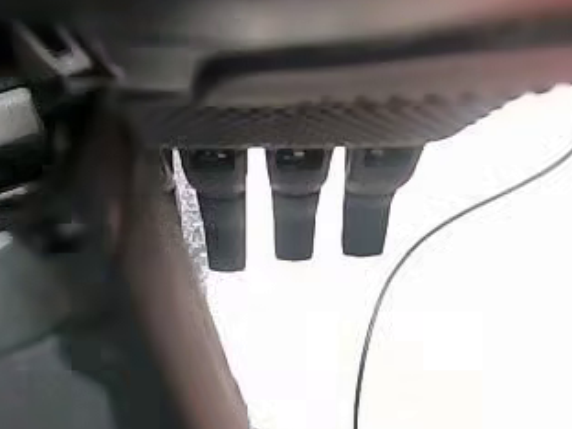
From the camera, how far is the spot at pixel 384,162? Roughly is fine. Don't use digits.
twelve centimetres
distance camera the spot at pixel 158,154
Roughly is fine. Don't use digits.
seven centimetres
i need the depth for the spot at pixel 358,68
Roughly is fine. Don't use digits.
six centimetres
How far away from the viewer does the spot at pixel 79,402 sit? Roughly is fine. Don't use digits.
six centimetres
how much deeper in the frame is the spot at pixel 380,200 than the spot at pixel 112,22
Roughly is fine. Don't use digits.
nine centimetres
